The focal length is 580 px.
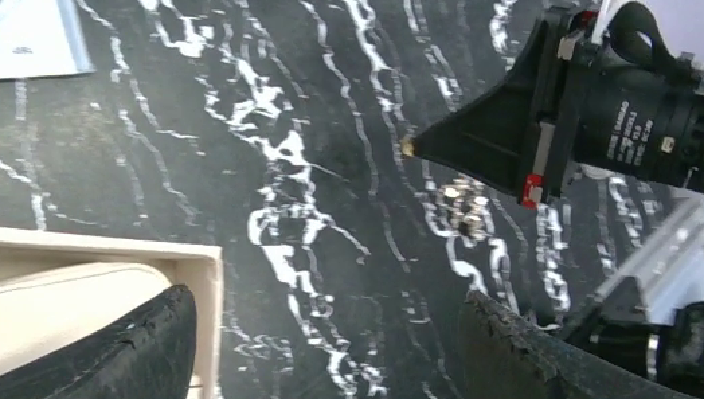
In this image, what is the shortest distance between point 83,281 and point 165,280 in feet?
0.096

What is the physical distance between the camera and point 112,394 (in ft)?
0.298

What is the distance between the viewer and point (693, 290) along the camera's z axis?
0.710 meters

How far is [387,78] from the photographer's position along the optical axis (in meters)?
0.417

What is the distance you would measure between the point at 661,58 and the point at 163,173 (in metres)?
0.254

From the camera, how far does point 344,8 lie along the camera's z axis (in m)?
0.397

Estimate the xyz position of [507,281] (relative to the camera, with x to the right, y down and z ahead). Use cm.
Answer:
(12.8, 6.8, 48.3)

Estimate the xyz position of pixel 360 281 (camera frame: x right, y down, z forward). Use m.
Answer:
(0.005, 0.055, 0.383)

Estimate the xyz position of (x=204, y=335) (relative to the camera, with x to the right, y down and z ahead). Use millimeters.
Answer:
(-58, 53, 224)

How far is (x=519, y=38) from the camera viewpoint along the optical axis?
52.5cm

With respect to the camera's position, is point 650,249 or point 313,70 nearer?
point 313,70

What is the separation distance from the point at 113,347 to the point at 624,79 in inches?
10.61

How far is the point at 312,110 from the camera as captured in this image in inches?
14.65

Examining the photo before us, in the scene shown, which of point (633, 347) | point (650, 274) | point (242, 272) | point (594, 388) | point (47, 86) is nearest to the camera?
point (594, 388)

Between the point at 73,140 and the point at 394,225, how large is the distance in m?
0.214

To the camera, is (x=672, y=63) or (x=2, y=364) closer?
(x=2, y=364)

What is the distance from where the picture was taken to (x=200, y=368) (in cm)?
22.4

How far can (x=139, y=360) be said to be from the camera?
10.3cm

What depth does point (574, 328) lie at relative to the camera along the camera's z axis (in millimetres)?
534

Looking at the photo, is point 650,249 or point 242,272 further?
point 650,249

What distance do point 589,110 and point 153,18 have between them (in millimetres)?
230

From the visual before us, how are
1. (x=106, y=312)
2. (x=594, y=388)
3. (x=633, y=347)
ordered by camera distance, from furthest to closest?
(x=633, y=347) → (x=106, y=312) → (x=594, y=388)

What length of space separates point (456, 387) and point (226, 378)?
0.630 feet
